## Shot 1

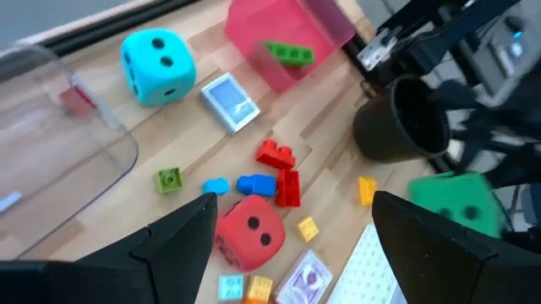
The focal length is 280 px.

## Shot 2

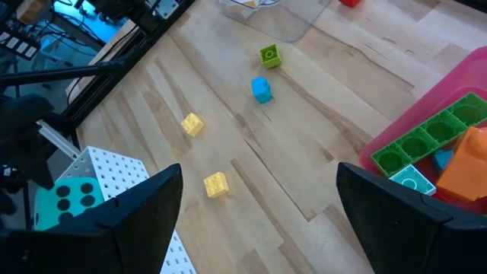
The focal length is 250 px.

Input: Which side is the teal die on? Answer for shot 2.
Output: left
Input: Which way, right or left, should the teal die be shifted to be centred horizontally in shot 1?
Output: right
